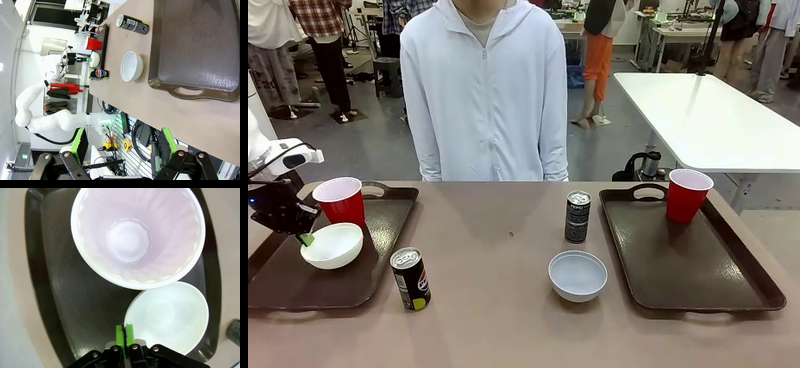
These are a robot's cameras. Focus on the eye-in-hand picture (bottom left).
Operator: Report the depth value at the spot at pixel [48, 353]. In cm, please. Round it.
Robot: around 20cm
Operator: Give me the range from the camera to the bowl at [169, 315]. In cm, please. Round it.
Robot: around 17cm
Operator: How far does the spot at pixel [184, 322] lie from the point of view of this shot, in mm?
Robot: around 169mm
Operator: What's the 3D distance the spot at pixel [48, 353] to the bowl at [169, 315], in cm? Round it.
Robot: around 21cm
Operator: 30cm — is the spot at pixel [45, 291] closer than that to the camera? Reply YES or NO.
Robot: YES
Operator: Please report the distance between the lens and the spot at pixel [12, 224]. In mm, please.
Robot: around 166mm
